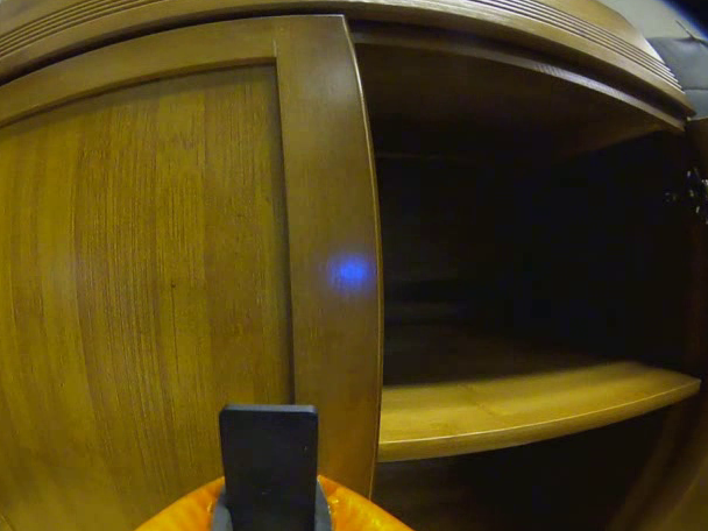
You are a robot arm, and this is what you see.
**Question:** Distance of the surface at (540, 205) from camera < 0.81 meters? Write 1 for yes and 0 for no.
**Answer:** 1

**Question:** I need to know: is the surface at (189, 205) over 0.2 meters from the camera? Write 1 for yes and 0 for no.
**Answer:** 0

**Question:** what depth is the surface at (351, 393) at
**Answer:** roughly 0.149 meters

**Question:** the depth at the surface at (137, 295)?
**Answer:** roughly 0.136 meters

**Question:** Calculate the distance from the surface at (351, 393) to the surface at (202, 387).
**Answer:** roughly 0.064 meters

